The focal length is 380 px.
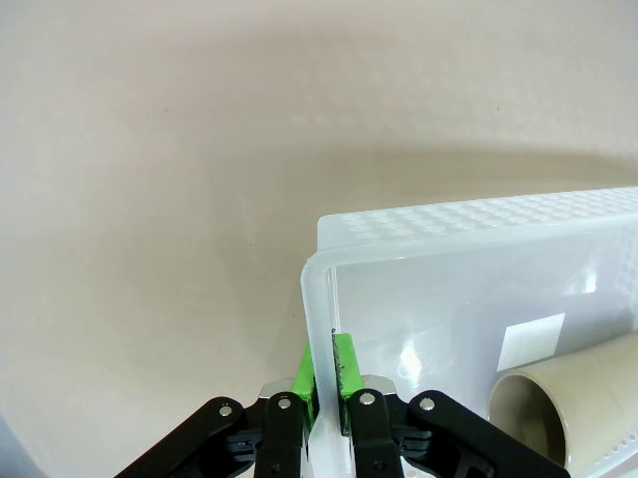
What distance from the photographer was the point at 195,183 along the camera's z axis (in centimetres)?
20.4

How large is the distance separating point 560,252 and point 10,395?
533 mm

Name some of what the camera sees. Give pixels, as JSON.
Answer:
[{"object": "basket wall", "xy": [452, 226]}]

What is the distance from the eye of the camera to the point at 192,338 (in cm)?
24.2

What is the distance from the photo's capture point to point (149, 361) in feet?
0.83

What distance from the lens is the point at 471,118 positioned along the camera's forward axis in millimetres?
185

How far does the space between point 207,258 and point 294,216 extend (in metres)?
0.06

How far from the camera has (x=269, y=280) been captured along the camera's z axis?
0.732ft

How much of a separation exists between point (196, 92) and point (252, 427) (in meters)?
0.17

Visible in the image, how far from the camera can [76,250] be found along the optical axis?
22.5 cm

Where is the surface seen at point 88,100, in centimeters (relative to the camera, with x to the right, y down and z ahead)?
(-14.0, -8.5, 18.8)

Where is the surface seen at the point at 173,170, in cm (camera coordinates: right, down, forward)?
(-8.3, -3.9, 20.2)

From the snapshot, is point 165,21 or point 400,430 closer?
point 400,430

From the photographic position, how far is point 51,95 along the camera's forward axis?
0.611 ft

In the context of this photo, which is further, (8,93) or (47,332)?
(47,332)

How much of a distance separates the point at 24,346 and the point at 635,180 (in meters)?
0.51

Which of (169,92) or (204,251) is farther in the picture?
(204,251)

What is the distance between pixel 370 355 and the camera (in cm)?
21.4
